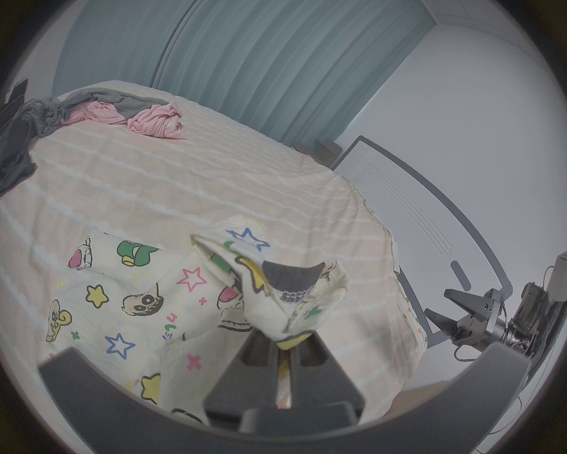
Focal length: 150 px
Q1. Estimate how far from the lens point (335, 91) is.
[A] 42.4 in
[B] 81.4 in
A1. A

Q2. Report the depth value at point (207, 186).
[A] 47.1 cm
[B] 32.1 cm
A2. B

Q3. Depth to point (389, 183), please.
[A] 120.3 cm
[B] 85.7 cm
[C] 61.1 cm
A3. B

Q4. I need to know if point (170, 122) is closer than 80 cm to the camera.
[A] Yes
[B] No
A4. A

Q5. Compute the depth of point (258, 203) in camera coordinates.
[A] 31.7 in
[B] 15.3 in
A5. B

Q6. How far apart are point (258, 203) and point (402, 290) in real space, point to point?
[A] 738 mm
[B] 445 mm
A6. A

